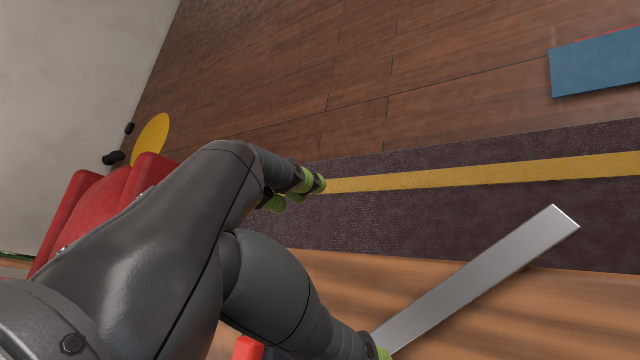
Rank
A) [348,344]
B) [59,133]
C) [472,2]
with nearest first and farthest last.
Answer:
[348,344], [472,2], [59,133]

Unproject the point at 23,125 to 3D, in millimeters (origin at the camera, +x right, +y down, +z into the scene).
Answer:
(-2987, -549, 3211)

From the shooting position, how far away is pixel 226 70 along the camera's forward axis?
290.1 cm

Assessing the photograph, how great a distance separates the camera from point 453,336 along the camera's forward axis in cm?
40.4

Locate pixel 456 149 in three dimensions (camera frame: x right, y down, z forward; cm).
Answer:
(55.7, -12.4, 130.1)

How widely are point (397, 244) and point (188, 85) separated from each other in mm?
2901

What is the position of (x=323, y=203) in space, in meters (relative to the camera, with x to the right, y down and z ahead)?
(0.018, 0.119, 1.617)

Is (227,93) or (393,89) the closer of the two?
(393,89)

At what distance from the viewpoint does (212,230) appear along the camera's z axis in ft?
0.303

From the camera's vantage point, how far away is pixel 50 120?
3.384 m

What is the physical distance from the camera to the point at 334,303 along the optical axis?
1.707 feet

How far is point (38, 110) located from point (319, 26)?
3.127 metres

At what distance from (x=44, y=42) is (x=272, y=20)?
261.6 centimetres

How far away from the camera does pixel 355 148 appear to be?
164.8cm

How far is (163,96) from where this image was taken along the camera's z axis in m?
3.638

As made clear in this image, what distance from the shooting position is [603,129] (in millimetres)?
1029

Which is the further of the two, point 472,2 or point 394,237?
point 472,2

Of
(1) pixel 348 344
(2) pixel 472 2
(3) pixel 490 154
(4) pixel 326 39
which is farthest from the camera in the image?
(4) pixel 326 39

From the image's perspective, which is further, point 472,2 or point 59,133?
point 59,133

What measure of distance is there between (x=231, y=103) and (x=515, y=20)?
200.3 centimetres

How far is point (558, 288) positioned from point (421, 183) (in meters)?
0.987

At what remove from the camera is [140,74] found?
4155 millimetres

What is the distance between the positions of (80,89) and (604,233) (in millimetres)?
4608
